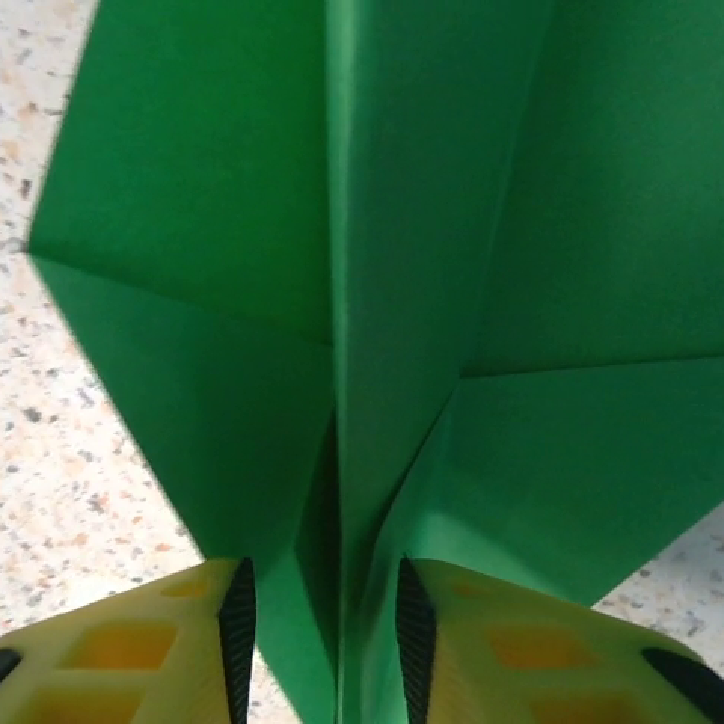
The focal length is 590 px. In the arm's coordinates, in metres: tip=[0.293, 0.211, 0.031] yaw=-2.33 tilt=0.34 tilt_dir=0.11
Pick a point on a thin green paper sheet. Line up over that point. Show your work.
Thin green paper sheet: at (414, 278)
Where the gripper would land: (331, 574)
Offset right in the image ≈ 0.013 m
Offset up in the image ≈ 0.048 m
Image right, in the arm's axes = (cos(yaw), sin(yaw)) = (cos(-2.33), sin(-2.33)) = (-0.688, -0.725)
Image up, in the arm's axes = (-sin(yaw), cos(yaw)) = (0.725, -0.688)
Move = offset right × image right + offset up × image up = 0.013 × (-0.688, -0.725) + 0.048 × (0.725, -0.688) = (0.026, -0.042) m
Target = tip + move = (0.293, 0.211) + (0.026, -0.042) = (0.319, 0.169) m
Length of the move = √(0.026² + (-0.042)²) = 0.049 m
Lined up before moving (within 0.02 m)? 0.049 ≥ 0.02, so no
